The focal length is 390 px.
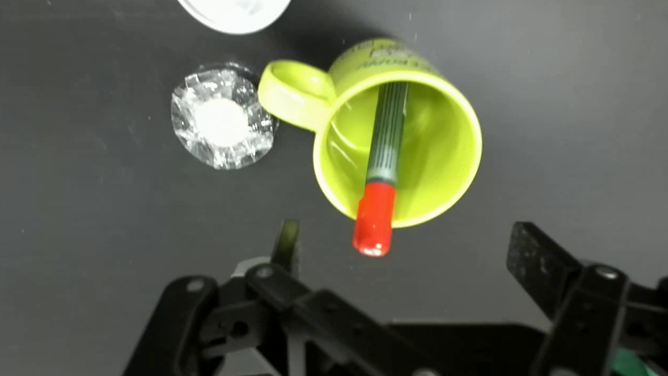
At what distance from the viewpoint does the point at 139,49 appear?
263 mm

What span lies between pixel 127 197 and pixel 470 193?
286mm

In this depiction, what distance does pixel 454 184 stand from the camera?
21.2cm

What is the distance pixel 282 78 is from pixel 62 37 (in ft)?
0.53

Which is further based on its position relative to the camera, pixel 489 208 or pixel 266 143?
pixel 489 208

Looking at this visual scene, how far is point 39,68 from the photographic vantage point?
0.884ft

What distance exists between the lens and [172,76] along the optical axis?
27.3cm

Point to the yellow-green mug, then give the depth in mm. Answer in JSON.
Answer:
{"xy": [474, 156], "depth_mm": 199}

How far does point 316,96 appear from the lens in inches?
8.04

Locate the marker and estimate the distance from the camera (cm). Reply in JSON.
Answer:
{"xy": [376, 214], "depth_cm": 19.9}

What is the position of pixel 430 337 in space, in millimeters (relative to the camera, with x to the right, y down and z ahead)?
(23, 35, 91)

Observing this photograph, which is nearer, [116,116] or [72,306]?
[116,116]

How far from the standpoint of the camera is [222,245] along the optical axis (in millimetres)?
350

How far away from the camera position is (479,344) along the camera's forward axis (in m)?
0.09

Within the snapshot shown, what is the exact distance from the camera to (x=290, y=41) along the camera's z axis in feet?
0.86

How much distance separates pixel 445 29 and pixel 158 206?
0.26 meters

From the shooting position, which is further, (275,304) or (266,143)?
(266,143)

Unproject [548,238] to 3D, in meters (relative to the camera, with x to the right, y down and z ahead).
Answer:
(0.077, 0.018, 0.139)

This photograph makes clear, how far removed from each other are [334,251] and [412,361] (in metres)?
0.28
